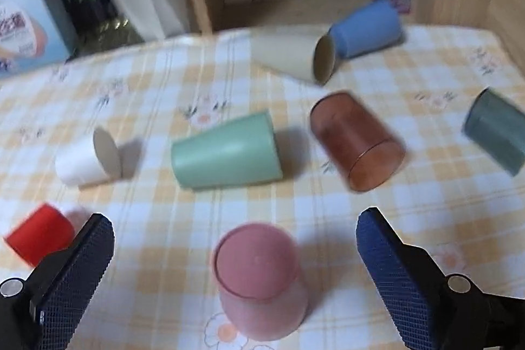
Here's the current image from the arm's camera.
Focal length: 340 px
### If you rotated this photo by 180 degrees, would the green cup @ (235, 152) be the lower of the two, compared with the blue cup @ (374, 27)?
No.

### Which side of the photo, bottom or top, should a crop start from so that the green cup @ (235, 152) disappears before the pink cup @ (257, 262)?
Top.

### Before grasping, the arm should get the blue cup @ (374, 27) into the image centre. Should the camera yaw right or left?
Right.

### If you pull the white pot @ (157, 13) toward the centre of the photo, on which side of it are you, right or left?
Right.

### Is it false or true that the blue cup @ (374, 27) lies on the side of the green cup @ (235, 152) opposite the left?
True.

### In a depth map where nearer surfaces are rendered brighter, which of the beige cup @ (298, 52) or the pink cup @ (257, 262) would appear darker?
The beige cup.

